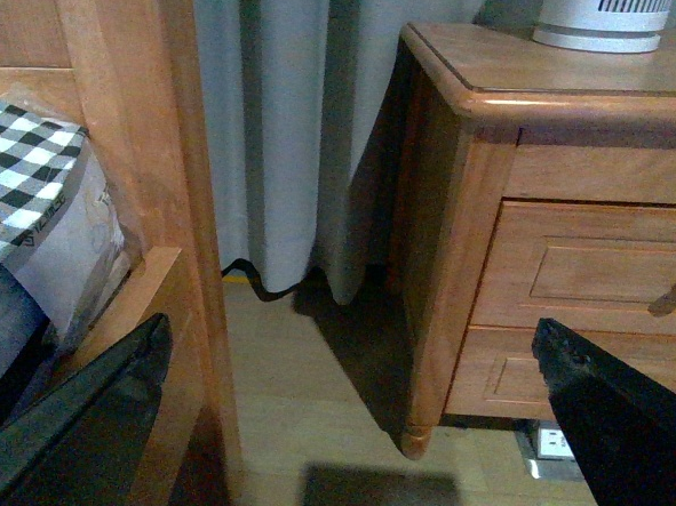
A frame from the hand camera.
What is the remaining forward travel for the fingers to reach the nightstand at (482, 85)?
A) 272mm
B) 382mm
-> A
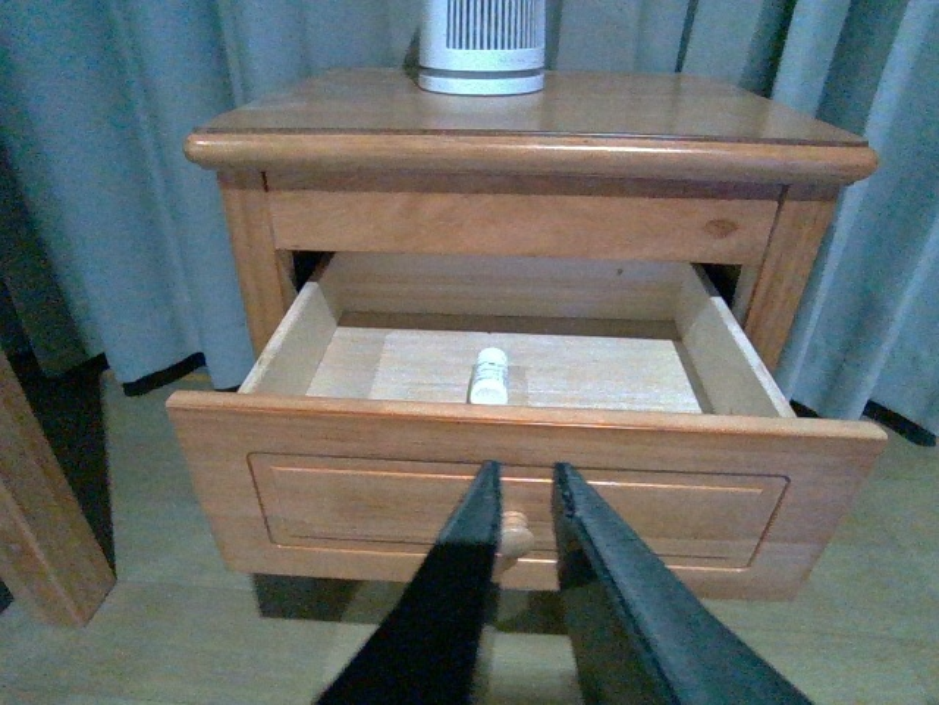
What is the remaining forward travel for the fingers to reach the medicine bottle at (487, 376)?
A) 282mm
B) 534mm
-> A
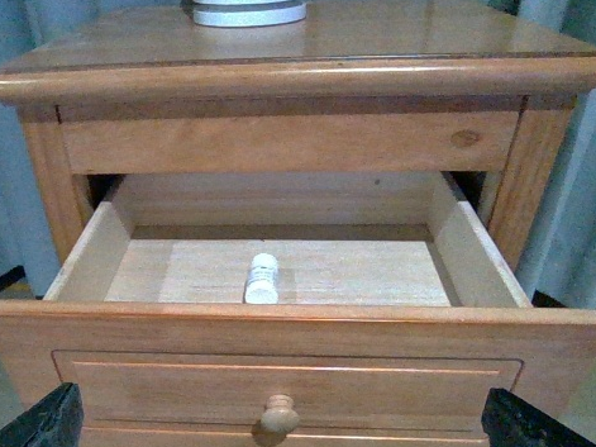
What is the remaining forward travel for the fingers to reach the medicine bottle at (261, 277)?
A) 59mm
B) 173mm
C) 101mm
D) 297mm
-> D
